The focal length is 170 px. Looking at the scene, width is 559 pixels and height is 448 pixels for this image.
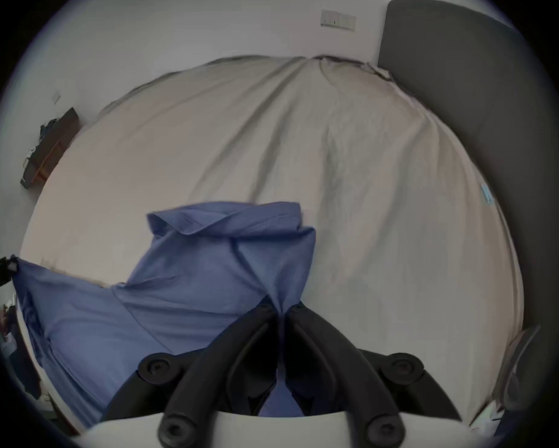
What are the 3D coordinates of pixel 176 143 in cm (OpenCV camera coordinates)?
(-17.3, -13.6, 23.8)

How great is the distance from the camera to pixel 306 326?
72 millimetres

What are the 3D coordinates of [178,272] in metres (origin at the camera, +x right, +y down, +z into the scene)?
(-0.093, 0.044, 0.137)

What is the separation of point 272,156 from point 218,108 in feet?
0.667

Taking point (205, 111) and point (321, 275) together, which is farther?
point (205, 111)

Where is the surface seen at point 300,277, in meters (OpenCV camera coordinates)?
(0.017, 0.042, 0.133)

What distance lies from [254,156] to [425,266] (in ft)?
0.796

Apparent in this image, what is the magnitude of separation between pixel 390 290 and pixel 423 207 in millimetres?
126

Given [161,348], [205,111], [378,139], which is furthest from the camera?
[205,111]

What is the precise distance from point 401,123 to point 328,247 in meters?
0.350

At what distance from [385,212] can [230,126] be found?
0.260m

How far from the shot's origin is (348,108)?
286mm

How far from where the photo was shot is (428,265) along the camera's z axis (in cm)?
14.2

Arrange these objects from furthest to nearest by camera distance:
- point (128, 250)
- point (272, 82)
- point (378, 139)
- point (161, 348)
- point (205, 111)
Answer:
point (272, 82)
point (205, 111)
point (378, 139)
point (128, 250)
point (161, 348)

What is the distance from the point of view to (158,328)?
113mm

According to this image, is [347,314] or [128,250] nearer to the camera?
[347,314]

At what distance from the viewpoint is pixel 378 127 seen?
0.844 feet

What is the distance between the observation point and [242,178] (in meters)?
0.192

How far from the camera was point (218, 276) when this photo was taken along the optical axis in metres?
0.136

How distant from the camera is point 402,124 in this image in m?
0.274

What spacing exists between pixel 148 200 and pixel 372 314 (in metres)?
0.283

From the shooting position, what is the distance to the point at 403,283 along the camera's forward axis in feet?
0.446

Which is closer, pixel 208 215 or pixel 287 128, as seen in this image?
pixel 208 215
